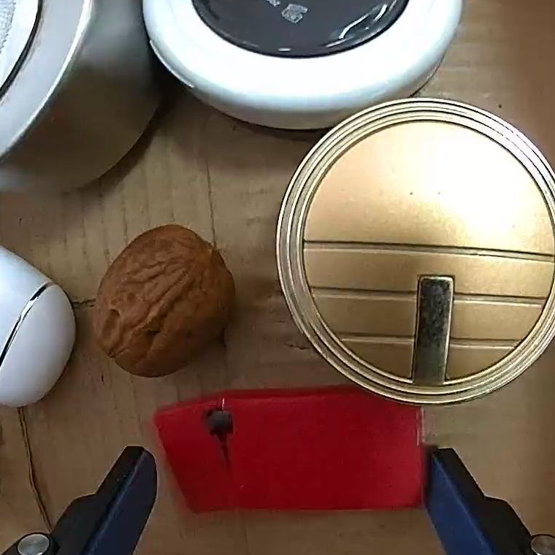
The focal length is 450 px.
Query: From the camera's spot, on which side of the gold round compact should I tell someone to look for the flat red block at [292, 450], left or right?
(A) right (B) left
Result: B
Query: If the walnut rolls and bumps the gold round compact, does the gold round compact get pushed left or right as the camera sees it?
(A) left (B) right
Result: B
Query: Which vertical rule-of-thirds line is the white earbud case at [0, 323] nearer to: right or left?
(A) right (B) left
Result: B
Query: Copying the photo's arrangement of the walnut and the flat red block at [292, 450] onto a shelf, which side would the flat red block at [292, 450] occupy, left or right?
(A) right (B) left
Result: A
